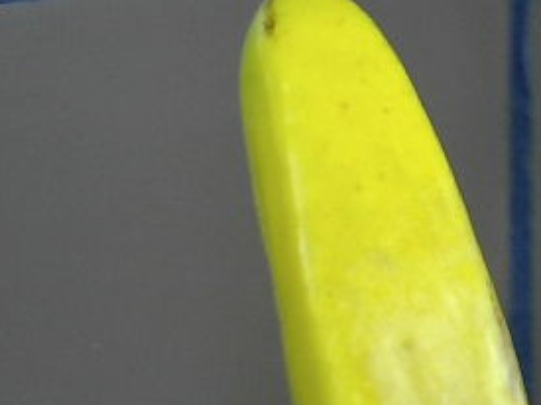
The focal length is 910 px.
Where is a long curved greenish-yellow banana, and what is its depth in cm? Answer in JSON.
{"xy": [406, 380], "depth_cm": 13.3}
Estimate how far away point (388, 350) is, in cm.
13.4
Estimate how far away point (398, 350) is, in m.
0.134
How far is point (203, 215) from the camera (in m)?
0.456
